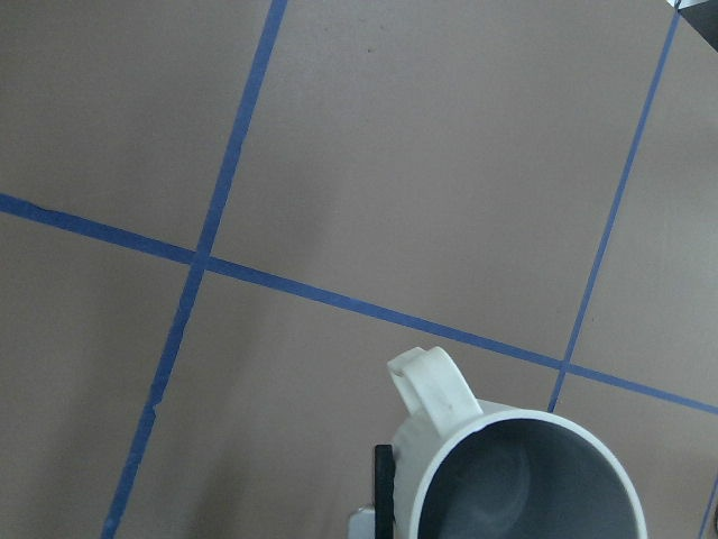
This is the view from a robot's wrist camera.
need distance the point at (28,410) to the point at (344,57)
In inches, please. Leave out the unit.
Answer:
12.3
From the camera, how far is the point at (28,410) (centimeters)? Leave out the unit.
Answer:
31.4
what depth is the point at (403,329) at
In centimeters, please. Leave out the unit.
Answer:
43.9
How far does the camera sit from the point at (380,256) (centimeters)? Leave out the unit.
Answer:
41.9
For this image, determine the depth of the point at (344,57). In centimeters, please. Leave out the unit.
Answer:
38.0
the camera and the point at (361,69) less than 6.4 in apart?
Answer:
no
